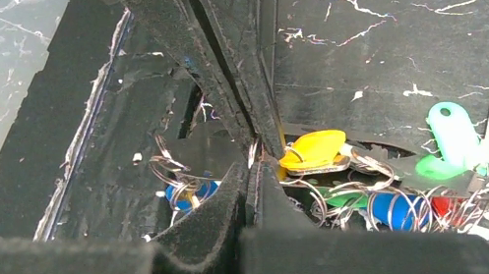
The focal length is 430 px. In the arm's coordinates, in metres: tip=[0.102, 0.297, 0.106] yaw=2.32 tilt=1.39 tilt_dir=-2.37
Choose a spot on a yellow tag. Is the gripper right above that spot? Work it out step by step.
Yellow tag: at (314, 149)
Spot straight below the gripper: (280, 235)
Gap right in the image ≈ 0.022 m
Gap up in the image ≈ 0.018 m
Image right, in the arm's axes = (cos(yaw), sin(yaw)) = (cos(2.32), sin(2.32)) = (-0.681, 0.732)
Image up, in the arm's axes = (-sin(yaw), cos(yaw)) = (-0.732, -0.681)
Move = gap right · image right + gap up · image up = 0.022 · (-0.681, 0.732) + 0.018 · (-0.732, -0.681) = (-0.028, 0.004) m
Target = tip + move = (0.102, 0.297) + (-0.028, 0.004) = (0.074, 0.301) m
Distance to move = √((-0.028)² + 0.004²) = 0.028 m
Lined up (within 0.02 m)? 0.028 ≥ 0.02, so no
